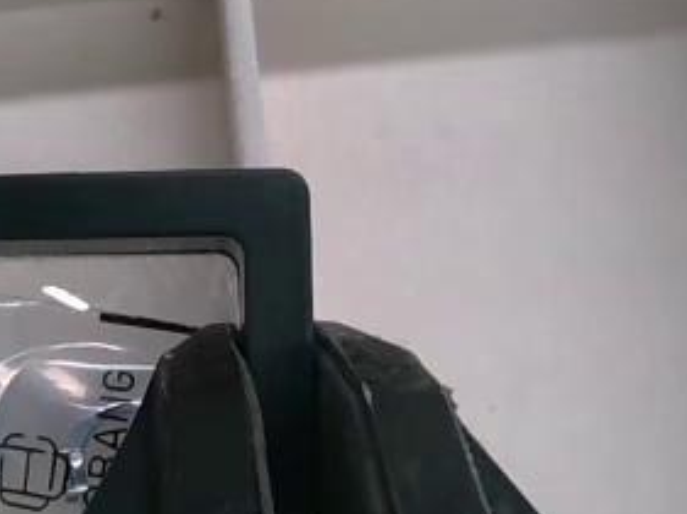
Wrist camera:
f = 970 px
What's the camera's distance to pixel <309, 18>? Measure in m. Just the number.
0.162
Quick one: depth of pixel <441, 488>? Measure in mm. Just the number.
70
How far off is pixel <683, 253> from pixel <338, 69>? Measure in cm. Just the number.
6.1
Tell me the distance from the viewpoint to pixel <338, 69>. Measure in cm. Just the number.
16.2
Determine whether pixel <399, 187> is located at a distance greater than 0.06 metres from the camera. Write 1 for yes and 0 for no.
1
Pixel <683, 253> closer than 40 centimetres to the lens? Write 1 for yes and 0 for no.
1
